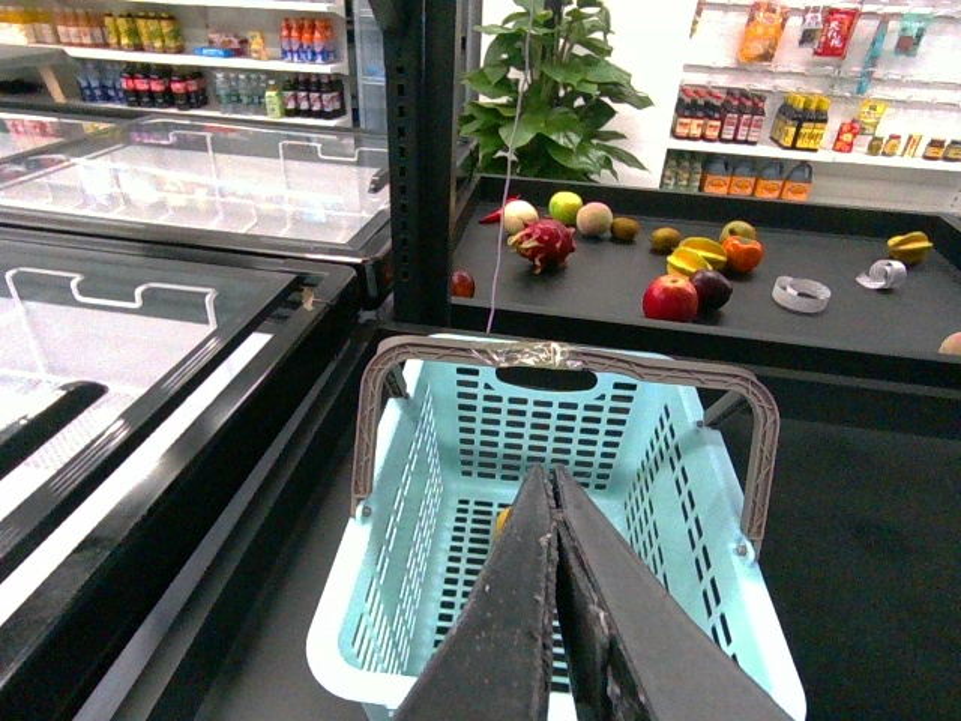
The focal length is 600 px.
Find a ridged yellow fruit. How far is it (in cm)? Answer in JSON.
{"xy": [685, 262], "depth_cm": 124.2}
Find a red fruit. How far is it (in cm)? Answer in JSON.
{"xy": [671, 293], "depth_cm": 107.8}
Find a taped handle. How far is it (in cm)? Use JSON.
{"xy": [559, 356], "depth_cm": 40.6}
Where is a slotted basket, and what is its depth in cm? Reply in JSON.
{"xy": [455, 442], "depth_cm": 70.4}
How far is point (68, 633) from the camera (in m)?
0.40
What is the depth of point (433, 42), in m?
0.74
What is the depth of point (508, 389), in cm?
65.8
